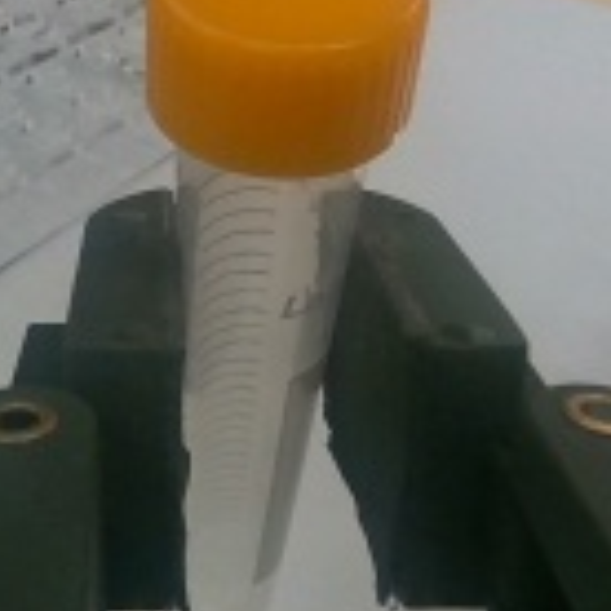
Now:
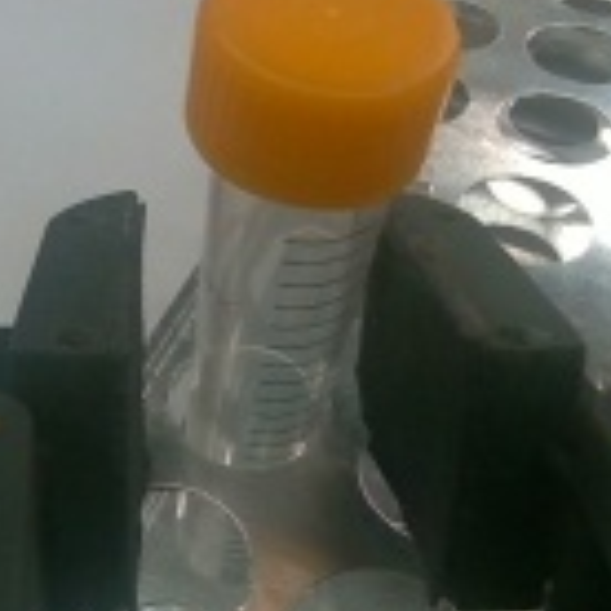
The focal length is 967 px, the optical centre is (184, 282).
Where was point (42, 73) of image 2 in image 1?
hidden
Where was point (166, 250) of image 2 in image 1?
hidden
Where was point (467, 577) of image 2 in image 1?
on the gripper
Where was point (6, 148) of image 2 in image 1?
hidden
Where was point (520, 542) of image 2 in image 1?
on the gripper
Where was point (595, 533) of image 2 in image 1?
on the gripper
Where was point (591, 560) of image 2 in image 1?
on the gripper
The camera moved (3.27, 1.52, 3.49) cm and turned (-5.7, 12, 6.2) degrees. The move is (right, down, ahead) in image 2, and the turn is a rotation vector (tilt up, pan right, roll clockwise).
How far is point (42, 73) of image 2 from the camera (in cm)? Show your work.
In image 1: hidden, so can't triangulate
Depth by eye ≈ 28.6 cm
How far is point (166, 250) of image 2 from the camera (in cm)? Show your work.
In image 1: hidden, so can't triangulate
Depth by eye ≈ 23.7 cm
